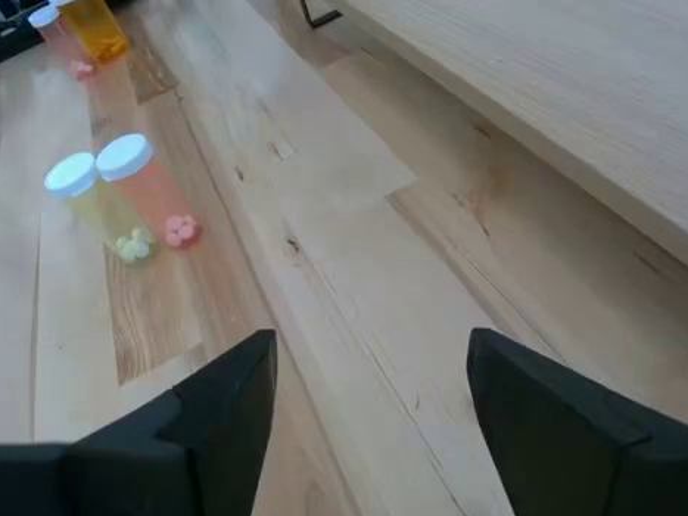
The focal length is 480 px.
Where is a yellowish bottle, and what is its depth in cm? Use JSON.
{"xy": [105, 213], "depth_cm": 24.8}
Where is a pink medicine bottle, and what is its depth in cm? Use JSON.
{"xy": [130, 168], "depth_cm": 22.3}
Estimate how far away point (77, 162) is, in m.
0.236
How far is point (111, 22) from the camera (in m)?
0.471
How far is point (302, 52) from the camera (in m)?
0.373
